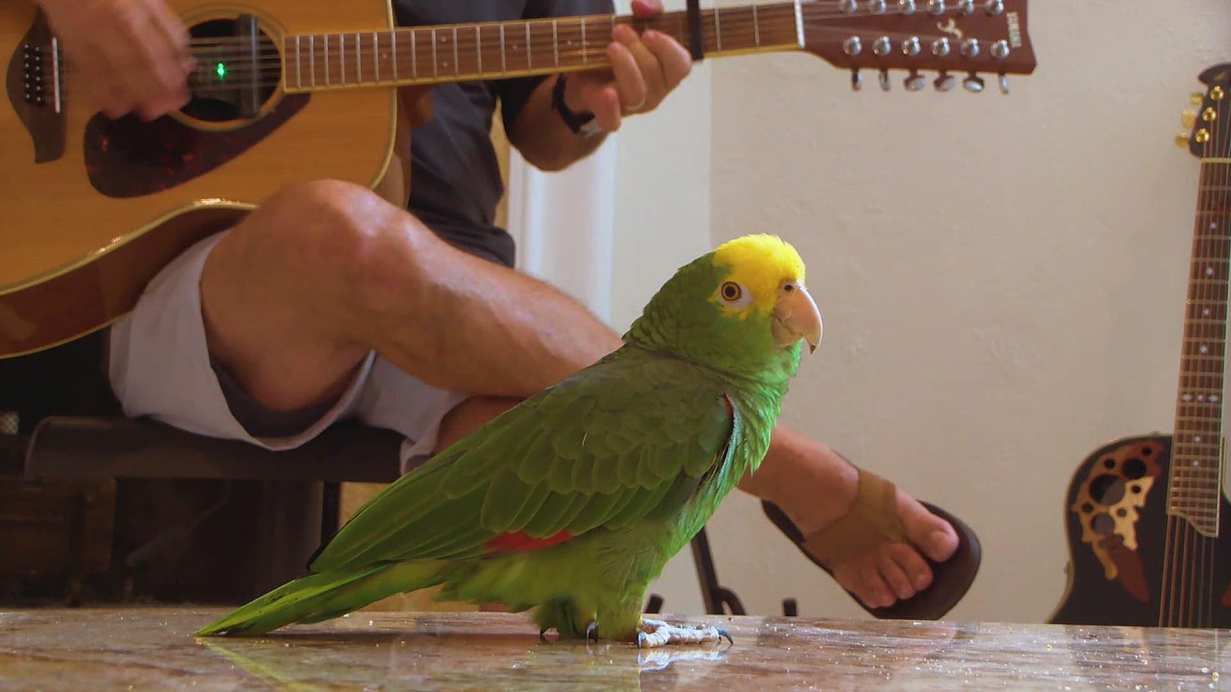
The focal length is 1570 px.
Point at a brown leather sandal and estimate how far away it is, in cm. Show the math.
Position in the image: (879, 528)
Endpoints: (761, 502), (972, 580)
Span in pixels = √((972 - 761)² + (580 - 502)²) = 225 px
True span ≈ 21.0 cm
Distance from the camera = focal length · true span / span in pixels = 1570 · 21.0 / 225 = 146.5 cm
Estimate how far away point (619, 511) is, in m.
1.012
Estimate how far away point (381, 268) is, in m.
1.297
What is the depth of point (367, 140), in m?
1.551
